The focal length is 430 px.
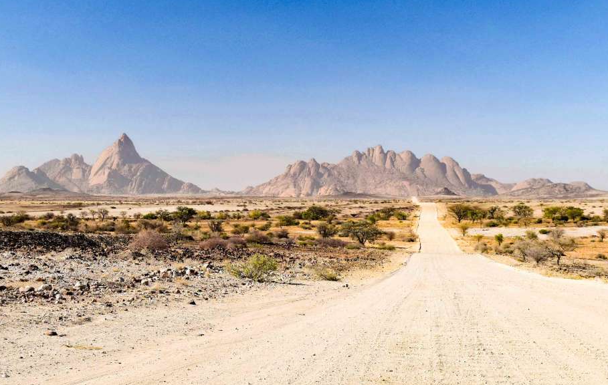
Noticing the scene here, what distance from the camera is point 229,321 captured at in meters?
11.0

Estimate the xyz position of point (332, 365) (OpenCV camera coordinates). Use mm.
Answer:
(516, 3200, 7863)

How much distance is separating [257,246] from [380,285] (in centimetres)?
1260

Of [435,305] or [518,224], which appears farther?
[518,224]

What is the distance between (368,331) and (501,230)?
179 ft

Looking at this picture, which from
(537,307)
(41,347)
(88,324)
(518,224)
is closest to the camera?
(41,347)

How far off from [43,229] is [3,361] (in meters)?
33.1

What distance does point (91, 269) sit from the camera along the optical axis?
16.9 meters

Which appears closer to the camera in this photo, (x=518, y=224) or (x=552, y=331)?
(x=552, y=331)

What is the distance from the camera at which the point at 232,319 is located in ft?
36.8

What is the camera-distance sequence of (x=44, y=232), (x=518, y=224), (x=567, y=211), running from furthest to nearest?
(x=567, y=211)
(x=518, y=224)
(x=44, y=232)

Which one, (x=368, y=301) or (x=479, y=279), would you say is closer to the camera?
(x=368, y=301)

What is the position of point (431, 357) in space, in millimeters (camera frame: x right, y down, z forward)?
(2498, 3261, 8431)

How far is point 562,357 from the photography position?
856 centimetres

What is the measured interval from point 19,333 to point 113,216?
65.3m

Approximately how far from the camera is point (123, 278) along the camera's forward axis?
15.4 meters

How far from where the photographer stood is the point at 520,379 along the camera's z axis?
290 inches

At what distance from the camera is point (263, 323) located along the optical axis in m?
11.0

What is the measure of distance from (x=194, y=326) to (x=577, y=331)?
9.34 m

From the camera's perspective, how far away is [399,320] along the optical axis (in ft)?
37.6

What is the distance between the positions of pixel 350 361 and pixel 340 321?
126 inches

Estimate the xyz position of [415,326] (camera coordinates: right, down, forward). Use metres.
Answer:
(2.81, 3.40, 10.85)

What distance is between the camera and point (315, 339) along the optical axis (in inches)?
376
